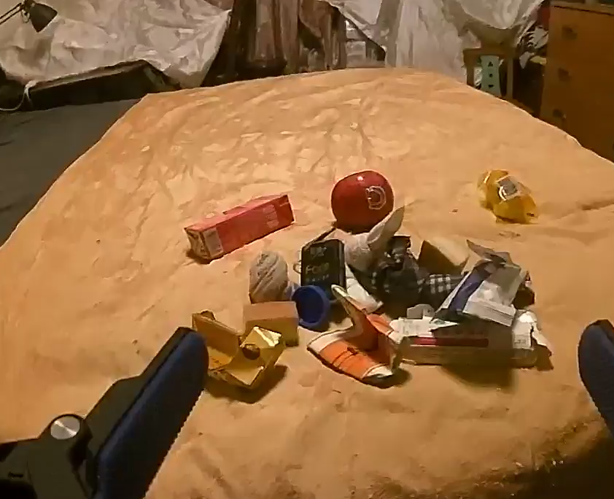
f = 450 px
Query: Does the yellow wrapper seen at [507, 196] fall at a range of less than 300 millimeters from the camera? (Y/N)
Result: N
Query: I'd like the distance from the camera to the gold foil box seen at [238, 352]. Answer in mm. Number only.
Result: 308
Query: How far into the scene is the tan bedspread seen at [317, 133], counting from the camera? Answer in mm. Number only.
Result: 861
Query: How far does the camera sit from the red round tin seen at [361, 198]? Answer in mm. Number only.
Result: 498
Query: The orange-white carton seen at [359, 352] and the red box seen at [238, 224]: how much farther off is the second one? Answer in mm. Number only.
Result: 194
